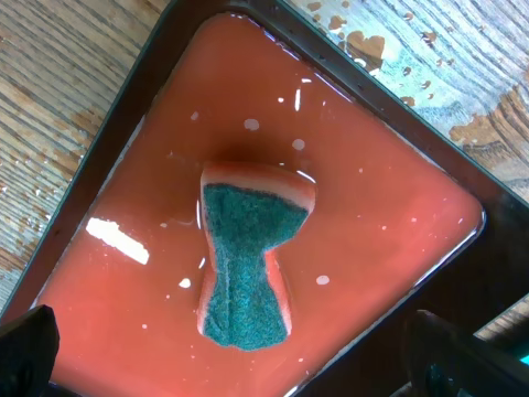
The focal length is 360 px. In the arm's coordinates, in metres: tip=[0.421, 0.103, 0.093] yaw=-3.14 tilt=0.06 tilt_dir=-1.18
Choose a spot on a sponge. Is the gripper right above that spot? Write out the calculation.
Sponge: pixel (258, 199)
Going straight down, the gripper lands at: (233, 217)
Error right in the image ≈ 0.011 m
Error up in the image ≈ 0.009 m
Image right, in the arm's axes = (cos(yaw), sin(yaw)) = (cos(-3.14), sin(-3.14)) = (-1.000, -0.002)
Image up, in the arm's axes = (-sin(yaw), cos(yaw)) = (0.002, -1.000)
Move = error right · image right + error up · image up = 0.011 · (-1.000, -0.002) + 0.009 · (0.002, -1.000) = (-0.011, -0.009) m
New position = tip + move = (0.421, 0.103) + (-0.011, -0.009) = (0.410, 0.094) m
Length of the move = √((-0.011)² + (-0.009)²) = 0.014 m
Lined up (within 0.02 m)? 0.014 < 0.02, so yes
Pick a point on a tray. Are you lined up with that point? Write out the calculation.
Tray: pixel (498, 269)
Going straight down, the gripper lands at: (233, 217)
Error right in the image ≈ 0.126 m
Error up in the image ≈ -0.025 m
Image right, in the arm's axes = (cos(yaw), sin(yaw)) = (cos(-3.14), sin(-3.14)) = (-1.000, -0.002)
Image up, in the arm's axes = (-sin(yaw), cos(yaw)) = (0.002, -1.000)
Move = error right · image right + error up · image up = 0.126 · (-1.000, -0.002) + (-0.025) · (0.002, -1.000) = (-0.126, 0.025) m
New position = tip + move = (0.421, 0.103) + (-0.126, 0.025) = (0.295, 0.128) m
Length of the move = √((-0.126)² + 0.025²) = 0.128 m
Lined up (within 0.02 m)? 0.128 ≥ 0.02, so no
